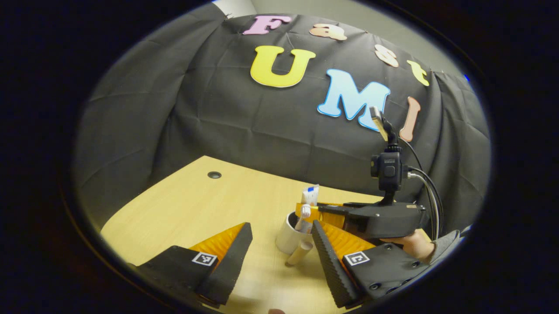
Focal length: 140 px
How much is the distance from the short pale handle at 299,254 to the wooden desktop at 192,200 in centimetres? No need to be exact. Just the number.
40

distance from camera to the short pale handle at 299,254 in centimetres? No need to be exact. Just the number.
24

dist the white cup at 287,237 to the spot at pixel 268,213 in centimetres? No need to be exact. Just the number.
18

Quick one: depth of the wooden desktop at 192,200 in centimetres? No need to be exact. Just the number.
41

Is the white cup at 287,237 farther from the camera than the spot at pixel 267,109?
No.

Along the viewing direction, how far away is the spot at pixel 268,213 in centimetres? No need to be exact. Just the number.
47

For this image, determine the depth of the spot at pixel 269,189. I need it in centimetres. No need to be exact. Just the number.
63

